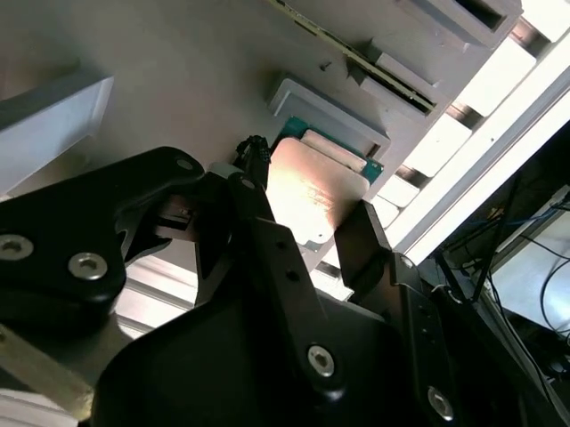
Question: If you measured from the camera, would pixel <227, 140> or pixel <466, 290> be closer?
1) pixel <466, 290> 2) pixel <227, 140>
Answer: 2)

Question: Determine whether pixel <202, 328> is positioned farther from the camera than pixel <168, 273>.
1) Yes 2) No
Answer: 2)

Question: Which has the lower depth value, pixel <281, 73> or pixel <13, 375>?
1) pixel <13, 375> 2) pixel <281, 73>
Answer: 1)

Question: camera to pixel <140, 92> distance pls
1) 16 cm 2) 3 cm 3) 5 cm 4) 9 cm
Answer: 1)

